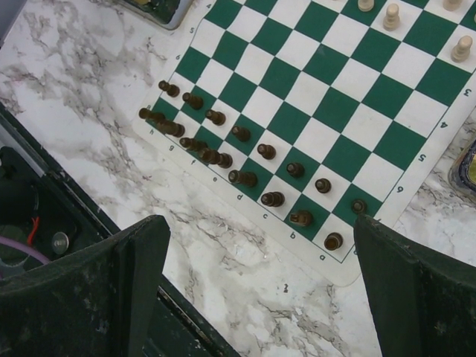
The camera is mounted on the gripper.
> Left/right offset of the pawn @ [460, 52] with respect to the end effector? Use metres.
0.18m right
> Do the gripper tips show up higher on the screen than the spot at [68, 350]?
yes
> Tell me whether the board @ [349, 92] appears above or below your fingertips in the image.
above
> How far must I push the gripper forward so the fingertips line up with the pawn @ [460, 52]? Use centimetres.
20cm
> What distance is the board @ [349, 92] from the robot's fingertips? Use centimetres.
23cm
